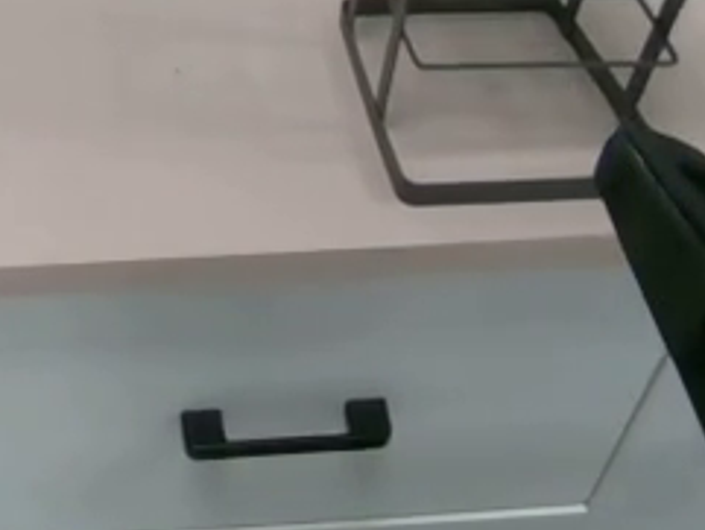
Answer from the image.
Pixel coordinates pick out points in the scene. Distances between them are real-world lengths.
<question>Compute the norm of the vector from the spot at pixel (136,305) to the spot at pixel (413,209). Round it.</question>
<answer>~12 centimetres</answer>
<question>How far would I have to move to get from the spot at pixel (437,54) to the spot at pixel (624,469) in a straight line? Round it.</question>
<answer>~25 centimetres</answer>
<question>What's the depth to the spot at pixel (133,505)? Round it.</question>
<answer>~48 centimetres</answer>
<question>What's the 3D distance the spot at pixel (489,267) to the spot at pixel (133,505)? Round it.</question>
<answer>~22 centimetres</answer>
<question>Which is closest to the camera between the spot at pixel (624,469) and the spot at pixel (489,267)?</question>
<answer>the spot at pixel (489,267)</answer>
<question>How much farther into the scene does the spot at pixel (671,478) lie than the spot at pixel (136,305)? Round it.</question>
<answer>~20 centimetres</answer>
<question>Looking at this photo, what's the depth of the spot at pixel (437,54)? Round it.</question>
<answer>~48 centimetres</answer>
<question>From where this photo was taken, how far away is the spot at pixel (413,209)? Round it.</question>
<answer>~40 centimetres</answer>
